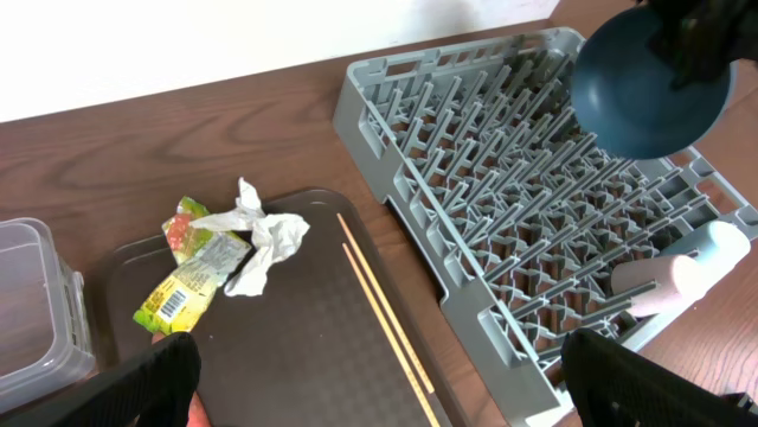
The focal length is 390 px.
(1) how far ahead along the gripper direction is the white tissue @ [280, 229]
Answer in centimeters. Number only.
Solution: 28.3
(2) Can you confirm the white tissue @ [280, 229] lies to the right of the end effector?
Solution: nope
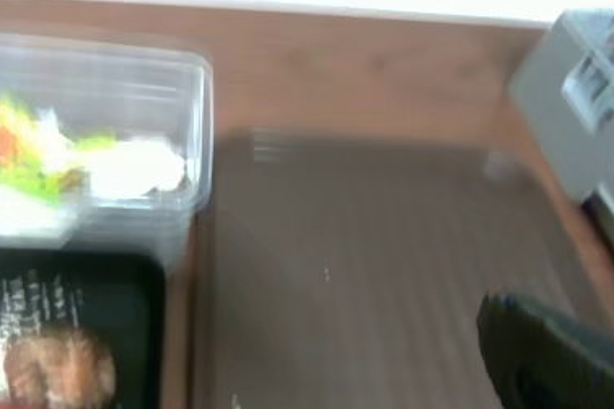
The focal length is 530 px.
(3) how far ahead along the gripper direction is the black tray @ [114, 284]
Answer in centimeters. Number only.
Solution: 20.6
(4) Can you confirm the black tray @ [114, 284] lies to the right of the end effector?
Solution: nope
